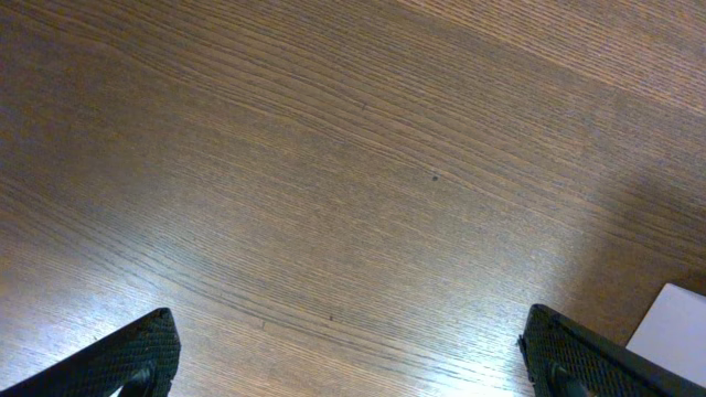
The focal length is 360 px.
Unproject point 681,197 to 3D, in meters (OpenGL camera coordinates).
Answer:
(0.244, 0.001, -0.264)

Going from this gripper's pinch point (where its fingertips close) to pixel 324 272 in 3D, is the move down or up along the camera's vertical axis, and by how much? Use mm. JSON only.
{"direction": "down", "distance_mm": 26}

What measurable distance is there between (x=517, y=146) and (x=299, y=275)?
195mm

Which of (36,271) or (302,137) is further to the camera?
(36,271)

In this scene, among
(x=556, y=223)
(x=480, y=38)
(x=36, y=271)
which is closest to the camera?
(x=480, y=38)

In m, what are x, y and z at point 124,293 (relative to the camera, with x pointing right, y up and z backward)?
(-0.196, -0.080, -0.302)

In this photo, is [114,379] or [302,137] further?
[302,137]

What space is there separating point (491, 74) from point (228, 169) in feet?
0.68

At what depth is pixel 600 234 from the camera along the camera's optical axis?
27.3 centimetres

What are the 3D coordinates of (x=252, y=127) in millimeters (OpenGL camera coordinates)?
(-77, 54, -269)

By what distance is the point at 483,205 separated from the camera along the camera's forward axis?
0.894 feet

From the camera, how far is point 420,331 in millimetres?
297

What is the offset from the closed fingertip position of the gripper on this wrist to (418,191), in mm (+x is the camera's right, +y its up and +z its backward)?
(50, 40, -177)

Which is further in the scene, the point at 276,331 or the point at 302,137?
the point at 276,331

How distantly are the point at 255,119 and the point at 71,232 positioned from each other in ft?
0.60

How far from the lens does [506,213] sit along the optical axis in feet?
0.90

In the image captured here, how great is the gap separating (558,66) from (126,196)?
1.119 ft

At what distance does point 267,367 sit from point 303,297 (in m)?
0.08

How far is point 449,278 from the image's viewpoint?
28.6cm

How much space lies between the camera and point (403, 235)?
28.0 centimetres

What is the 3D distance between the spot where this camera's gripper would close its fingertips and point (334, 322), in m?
0.21

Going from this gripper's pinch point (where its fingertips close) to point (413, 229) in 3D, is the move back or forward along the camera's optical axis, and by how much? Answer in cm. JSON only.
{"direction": "forward", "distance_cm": 18.4}

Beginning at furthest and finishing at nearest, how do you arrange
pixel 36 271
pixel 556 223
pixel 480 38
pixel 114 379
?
pixel 36 271 → pixel 556 223 → pixel 480 38 → pixel 114 379

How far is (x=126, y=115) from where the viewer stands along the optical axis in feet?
0.89

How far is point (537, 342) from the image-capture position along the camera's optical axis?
88 mm

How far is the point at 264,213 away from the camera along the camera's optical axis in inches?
11.10

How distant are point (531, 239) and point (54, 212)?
0.38 m
